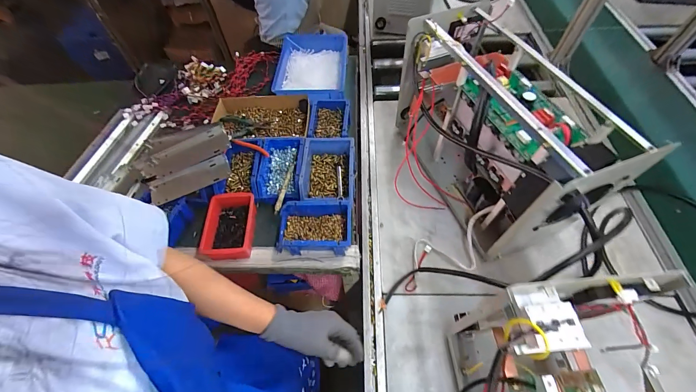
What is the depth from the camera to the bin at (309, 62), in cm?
93.2
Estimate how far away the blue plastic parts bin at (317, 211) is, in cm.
64.0
